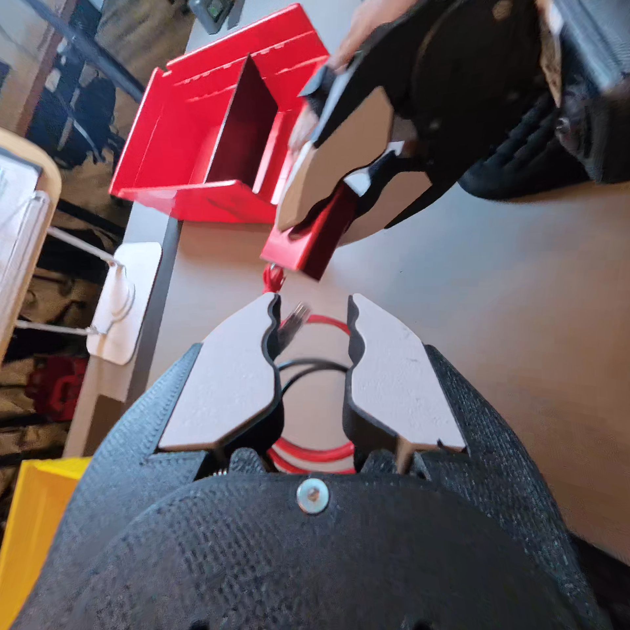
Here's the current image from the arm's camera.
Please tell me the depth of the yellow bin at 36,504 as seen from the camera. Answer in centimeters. Somewhere near 33.9 cm.
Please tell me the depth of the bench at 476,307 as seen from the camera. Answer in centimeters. Somewhere near 23.4 cm.
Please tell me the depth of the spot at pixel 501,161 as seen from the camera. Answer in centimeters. Somewhere near 23.2 cm.
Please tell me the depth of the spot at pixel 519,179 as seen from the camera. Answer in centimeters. Somewhere near 22.6 cm.
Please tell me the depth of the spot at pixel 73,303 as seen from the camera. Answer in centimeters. Somewhere near 210.9 cm.
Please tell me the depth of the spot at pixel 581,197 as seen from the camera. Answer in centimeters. Somewhere near 21.6 cm.
